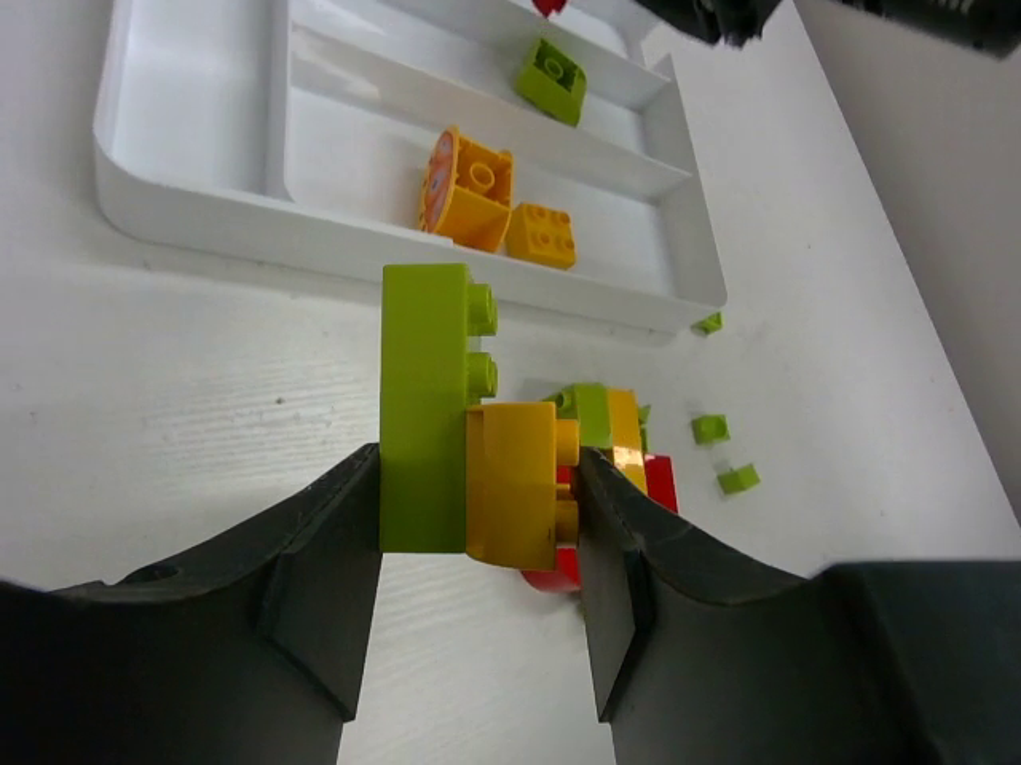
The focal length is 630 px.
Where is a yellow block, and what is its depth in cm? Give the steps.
Position in the image: (522, 513)
Opposite edges: (522, 404), (522, 568)
Apparent span = 568 - 404 = 164 px
Physical span ≈ 3.2 cm
Distance = focal length · physical span / apparent span = 630 · 3.2 / 164 = 12.3 cm
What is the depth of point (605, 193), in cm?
40.5
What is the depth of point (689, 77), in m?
0.519
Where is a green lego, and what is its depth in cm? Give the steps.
Position in the image: (434, 375)
Opposite edges: (438, 265), (438, 552)
Apparent span = 552 - 265 = 287 px
Physical span ≈ 6.2 cm
Distance = focal length · physical span / apparent span = 630 · 6.2 / 287 = 13.6 cm
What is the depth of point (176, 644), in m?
0.052
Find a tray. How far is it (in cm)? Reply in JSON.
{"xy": [267, 128], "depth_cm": 28.5}
